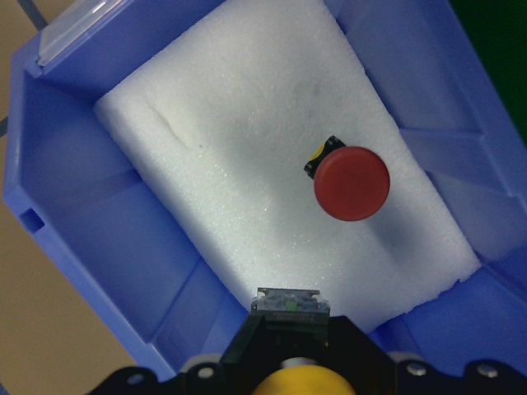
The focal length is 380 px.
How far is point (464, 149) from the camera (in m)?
0.178
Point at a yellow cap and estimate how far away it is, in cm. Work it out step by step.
Pixel: (308, 378)
Edge pixels: (263, 380), (346, 380)
Size in pixels = 346 − 263 = 83 px
Real size ≈ 2.5 cm
Depth = focal length × real size ÷ size in pixels = 380 × 2.5 ÷ 83 = 11.4 cm
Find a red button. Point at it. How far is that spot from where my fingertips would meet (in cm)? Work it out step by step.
Where the fingertips would meet: pixel (295, 335), depth ≈ 16.0 cm
Red button: pixel (352, 177), depth ≈ 19.0 cm
Ahead = object depth − fingertip depth = 19.0 − 16.0 = 3.0 cm
Right of the fingertips ≈ 3.1 cm
Down from the fingertips ≈ -6.8 cm
Straight-line distance = √(ahead² + right² + down²) = √(3.0² + 3.1² + (-6.8)²) = 8.1 cm
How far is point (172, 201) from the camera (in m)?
0.278
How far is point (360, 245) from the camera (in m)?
0.277
